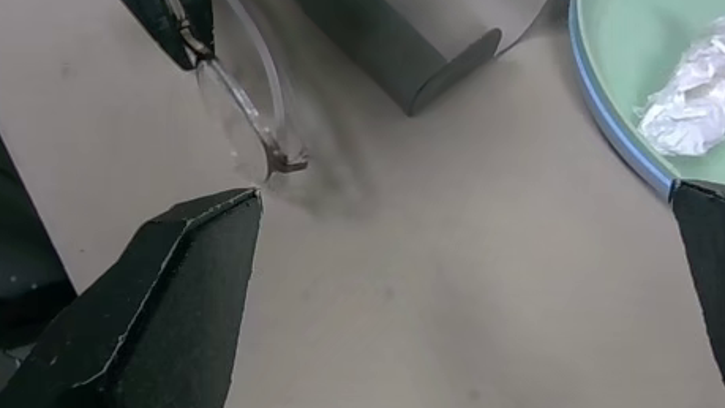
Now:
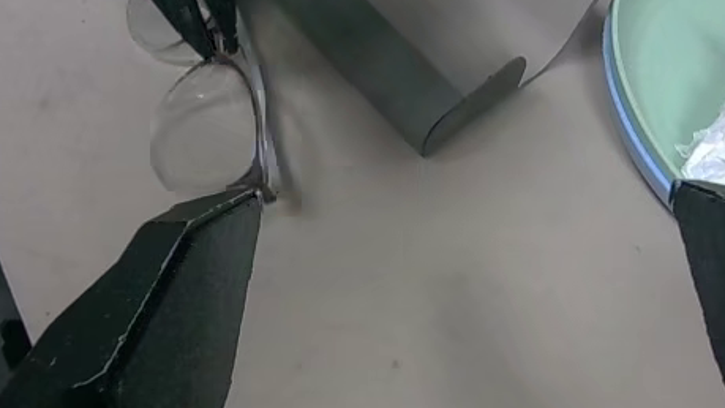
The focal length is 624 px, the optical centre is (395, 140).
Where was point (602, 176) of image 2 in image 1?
[569, 134]
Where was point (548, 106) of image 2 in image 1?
[521, 74]
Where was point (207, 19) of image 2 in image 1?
moved
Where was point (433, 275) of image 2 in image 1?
[424, 221]
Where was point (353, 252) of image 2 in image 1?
[352, 201]
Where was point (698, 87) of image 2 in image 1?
[652, 57]
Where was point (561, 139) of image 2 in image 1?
[533, 103]
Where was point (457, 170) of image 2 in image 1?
[441, 129]
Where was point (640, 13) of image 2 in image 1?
out of view
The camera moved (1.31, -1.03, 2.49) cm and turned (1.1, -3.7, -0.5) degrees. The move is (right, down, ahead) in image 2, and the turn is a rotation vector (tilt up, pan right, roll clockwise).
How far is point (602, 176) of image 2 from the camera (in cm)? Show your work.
Same point in image 1: (569, 134)
Lens distortion: small
Corrected for the turn = (569, 134) rotated by (-1.1, 3.7, 0.5) degrees = (613, 148)
Shift in y = 148 - 176 = -28 px
Pixels from centre = 148 - 140 = 8 px
Depth = (focal length * move down - pixels from centre * move ahead) / shift = (624 * (-1.03) - 8 * 2.49) / (-28) = (-642.72 - 19.92) / (-28) = -662.64 / (-28) = 23.7 cm
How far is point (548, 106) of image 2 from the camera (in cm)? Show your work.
Same point in image 1: (521, 74)
Lens distortion: small
Corrected for the turn = (521, 74) rotated by (-1.1, 3.7, 0.5) degrees = (564, 86)
Shift in y = 86 - 106 = -20 px
Pixels from centre = 86 - 140 = -54 px
Depth = (focal length * move down - pixels from centre * move ahead) / shift = (624 * (-1.03) - (-54) * 2.49) / (-20) = (-642.72 - (-134.46)) / (-20) = -508.26 / (-20) = 25.4 cm
